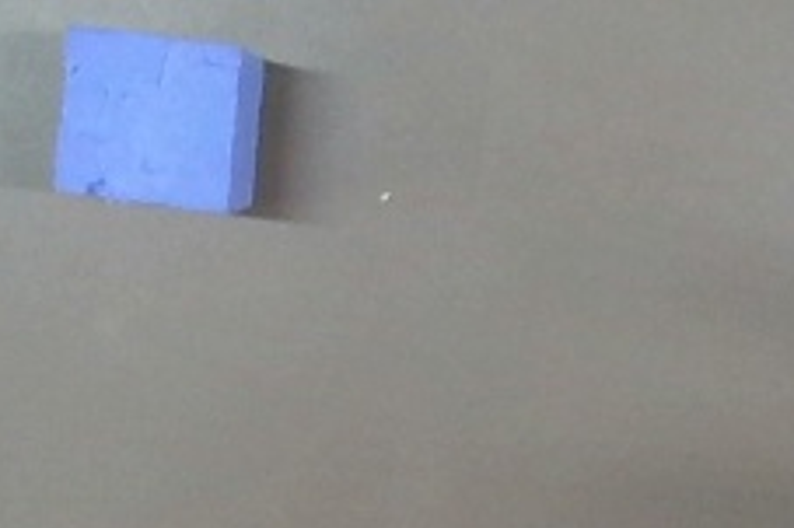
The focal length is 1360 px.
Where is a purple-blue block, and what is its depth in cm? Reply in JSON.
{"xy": [159, 106], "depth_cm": 47.6}
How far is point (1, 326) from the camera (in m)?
0.540
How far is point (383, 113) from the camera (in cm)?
54.0
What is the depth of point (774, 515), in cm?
57.9
